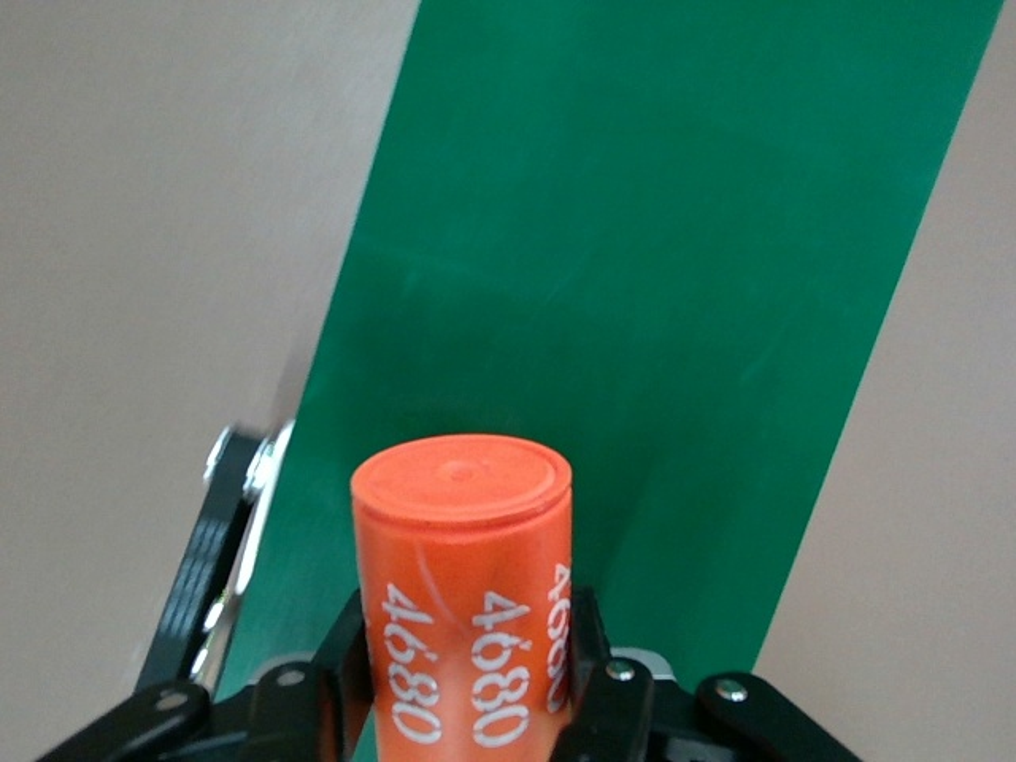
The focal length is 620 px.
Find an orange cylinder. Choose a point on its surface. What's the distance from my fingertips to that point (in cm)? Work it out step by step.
Where the fingertips would meet: pixel (474, 620), depth ≈ 16.4 cm
Orange cylinder: pixel (464, 515), depth ≈ 11.2 cm
Ahead = object depth - fingertip depth = 11.2 - 16.4 = -5.2 cm
Right of the fingertips ≈ 0.1 cm
Down from the fingertips ≈ -3.9 cm
Straight-line distance = √(ahead² + right² + down²) = √((-5.2)² + 0.1² + (-3.9)²) = 6.5 cm
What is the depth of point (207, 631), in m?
0.18
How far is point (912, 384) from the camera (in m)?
0.25
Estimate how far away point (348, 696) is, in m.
0.13
